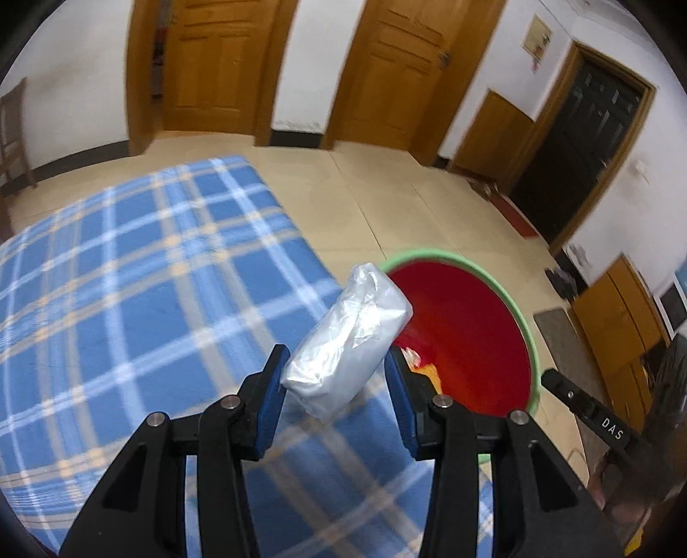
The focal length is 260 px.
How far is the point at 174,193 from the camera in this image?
241 mm

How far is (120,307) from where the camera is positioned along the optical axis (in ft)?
0.493

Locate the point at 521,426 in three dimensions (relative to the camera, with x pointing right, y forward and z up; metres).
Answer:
(0.054, 0.057, -0.042)

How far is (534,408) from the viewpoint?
19.9 cm

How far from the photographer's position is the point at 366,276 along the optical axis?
0.116 metres

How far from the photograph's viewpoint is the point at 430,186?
174.9cm

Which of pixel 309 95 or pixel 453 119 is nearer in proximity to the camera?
pixel 309 95

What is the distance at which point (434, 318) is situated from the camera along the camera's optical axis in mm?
392

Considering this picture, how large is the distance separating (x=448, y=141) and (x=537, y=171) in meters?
1.045

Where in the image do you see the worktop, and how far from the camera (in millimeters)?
(129, 300), 156 millimeters

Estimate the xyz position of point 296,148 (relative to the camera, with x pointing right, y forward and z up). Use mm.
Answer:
(-295, 1593, 910)

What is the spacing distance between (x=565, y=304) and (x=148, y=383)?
2.089m

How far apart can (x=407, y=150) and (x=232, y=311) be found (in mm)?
2367

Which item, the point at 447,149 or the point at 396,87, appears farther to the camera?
the point at 447,149

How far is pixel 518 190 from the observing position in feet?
7.085

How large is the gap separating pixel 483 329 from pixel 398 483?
0.276 meters

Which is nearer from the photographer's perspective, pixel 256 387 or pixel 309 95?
pixel 256 387

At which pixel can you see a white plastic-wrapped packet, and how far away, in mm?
(348, 339), 101 mm

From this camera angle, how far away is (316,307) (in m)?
0.198
